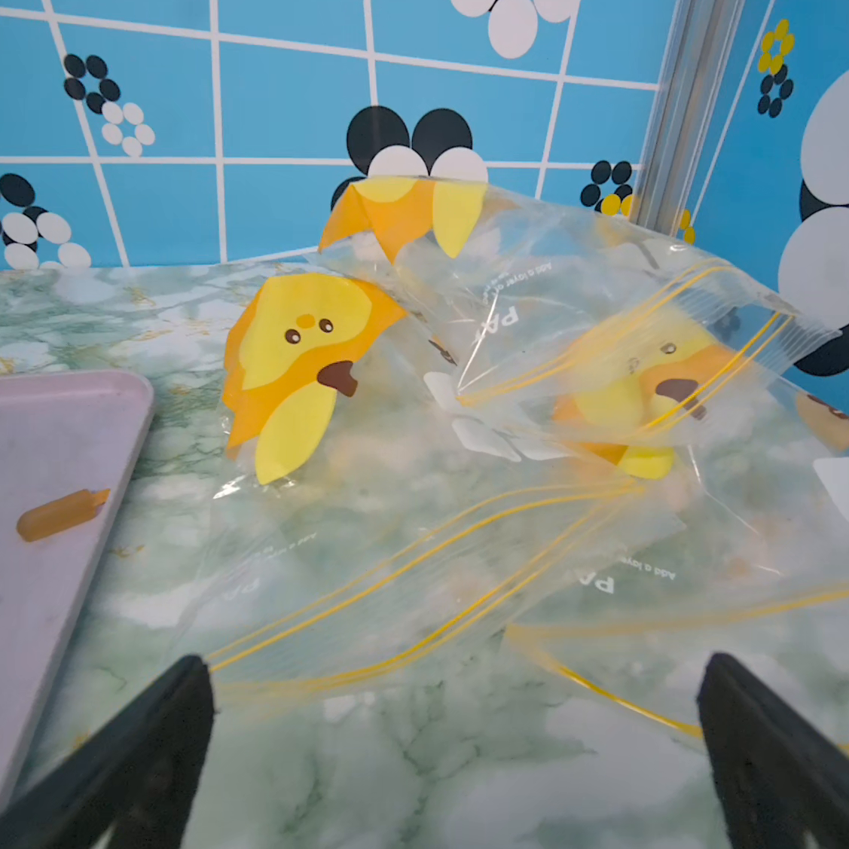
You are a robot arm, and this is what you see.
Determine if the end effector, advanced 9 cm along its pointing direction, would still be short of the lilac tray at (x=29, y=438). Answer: yep
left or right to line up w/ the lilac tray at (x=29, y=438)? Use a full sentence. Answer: Measured against the claw, the lilac tray at (x=29, y=438) lies left.
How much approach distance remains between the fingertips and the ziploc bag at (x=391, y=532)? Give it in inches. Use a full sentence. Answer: The axial distance from the jaws to the ziploc bag at (x=391, y=532) is 4.6 in.
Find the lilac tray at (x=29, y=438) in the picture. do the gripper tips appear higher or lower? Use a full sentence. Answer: The gripper tips are lower in the picture.
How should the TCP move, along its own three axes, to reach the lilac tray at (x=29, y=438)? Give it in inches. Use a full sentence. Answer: Using the gripper's own axes, the move from the fingertips to the lilac tray at (x=29, y=438) is 8.2 in to the left, 1.7 in down and 6.0 in forward.
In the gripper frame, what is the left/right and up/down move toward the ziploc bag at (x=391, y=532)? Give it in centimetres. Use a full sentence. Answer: To center the ziploc bag at (x=391, y=532) on the tool axis, the gripper moves 2.4 cm to the left and 6.5 cm down.
